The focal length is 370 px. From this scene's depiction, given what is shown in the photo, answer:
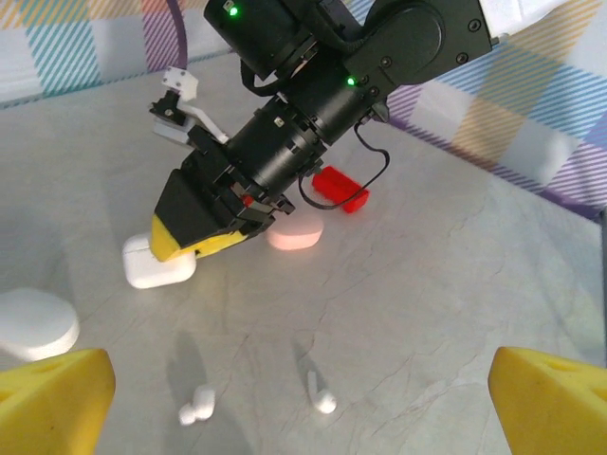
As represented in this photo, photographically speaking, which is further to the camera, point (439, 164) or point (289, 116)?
point (439, 164)

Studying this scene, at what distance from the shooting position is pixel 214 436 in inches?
9.48

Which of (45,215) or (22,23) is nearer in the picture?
(45,215)

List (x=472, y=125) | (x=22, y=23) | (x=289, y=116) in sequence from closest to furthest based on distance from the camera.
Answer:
(x=289, y=116), (x=22, y=23), (x=472, y=125)

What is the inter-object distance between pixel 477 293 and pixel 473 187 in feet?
0.72

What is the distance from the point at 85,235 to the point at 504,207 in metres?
0.52

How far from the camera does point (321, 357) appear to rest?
0.30m

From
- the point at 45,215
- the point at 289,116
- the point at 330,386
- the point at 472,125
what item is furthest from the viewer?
the point at 472,125

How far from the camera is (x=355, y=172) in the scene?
51.0 centimetres

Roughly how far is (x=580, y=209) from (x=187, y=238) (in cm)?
65.8

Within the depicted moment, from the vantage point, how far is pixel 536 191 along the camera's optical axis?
2.110 feet

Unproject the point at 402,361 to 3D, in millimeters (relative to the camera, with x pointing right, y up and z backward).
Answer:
(87, -111, -310)

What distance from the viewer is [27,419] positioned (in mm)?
65

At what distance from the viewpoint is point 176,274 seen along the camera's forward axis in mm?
304

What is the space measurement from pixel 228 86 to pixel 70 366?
0.61 meters

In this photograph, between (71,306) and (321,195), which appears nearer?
(71,306)

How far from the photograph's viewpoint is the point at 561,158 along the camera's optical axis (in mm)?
599

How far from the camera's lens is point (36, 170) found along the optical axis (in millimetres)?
388

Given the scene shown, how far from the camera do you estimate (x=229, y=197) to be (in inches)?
10.05

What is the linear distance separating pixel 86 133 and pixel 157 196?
14.9cm

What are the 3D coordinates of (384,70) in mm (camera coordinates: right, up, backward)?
(50, 92, -216)

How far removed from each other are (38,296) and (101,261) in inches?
2.61

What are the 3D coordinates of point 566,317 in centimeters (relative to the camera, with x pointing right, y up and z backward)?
(28.3, -9.3, -38.9)
